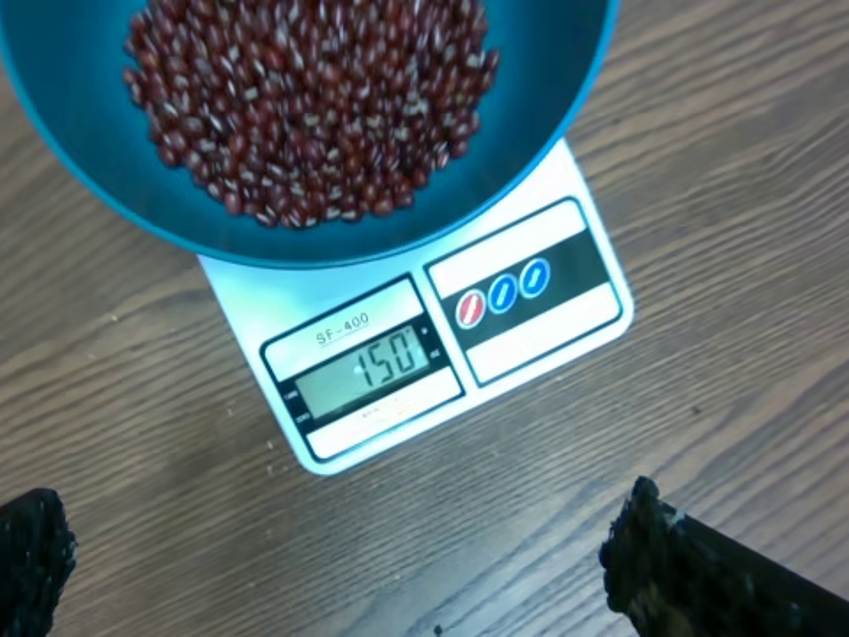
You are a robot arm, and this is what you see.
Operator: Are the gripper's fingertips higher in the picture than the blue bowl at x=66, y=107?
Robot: no
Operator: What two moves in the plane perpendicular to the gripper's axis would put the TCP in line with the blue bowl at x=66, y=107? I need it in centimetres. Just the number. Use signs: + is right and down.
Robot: (-8.3, -5.5)
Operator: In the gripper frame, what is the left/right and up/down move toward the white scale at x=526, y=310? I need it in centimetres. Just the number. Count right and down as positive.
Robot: (7.3, 2.8)
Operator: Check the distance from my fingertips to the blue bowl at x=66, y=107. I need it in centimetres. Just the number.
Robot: 14.6
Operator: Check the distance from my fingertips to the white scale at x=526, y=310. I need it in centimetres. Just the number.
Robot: 16.3
